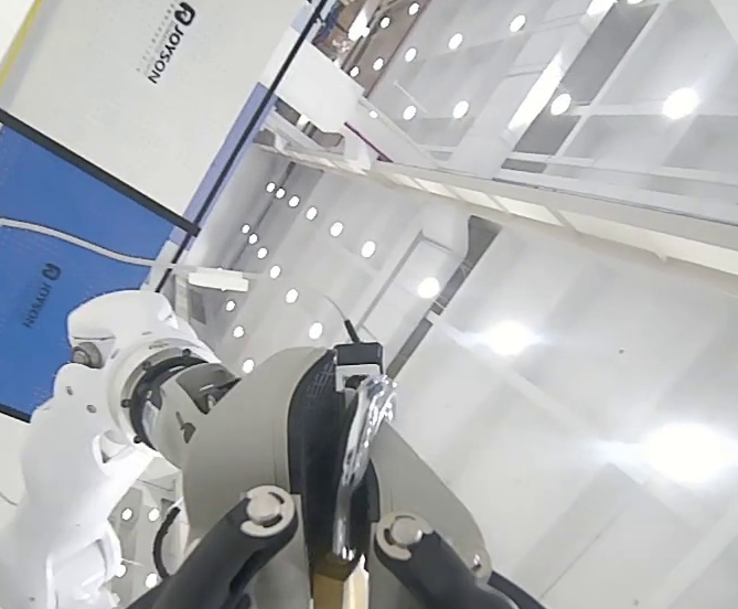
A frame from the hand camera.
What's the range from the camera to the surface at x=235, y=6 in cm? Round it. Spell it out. two hundred sixty-six centimetres
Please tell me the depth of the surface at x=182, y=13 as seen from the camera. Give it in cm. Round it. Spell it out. two hundred sixty-three centimetres
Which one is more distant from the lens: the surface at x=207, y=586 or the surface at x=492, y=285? the surface at x=492, y=285
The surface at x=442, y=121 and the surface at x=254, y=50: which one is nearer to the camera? the surface at x=254, y=50
